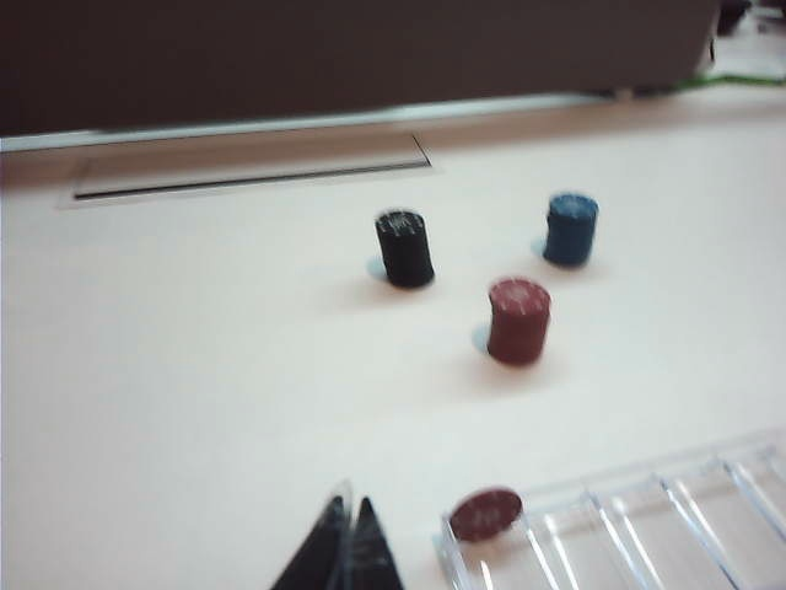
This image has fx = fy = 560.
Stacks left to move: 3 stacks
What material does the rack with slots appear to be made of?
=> Clear plastic
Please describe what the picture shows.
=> The picture shows black, blue and red stacks of poker chips on a white surface, with a clear slotted rack holding a red chip in the foreground and the dark tips of a gripper at the lower edge.
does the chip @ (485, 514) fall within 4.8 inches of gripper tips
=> no
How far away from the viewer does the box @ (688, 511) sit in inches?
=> 11.9
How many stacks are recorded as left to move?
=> 3 stacks
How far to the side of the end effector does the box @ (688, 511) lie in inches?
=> 6.4 right
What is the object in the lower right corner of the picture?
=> It is a clear rack with several slots.
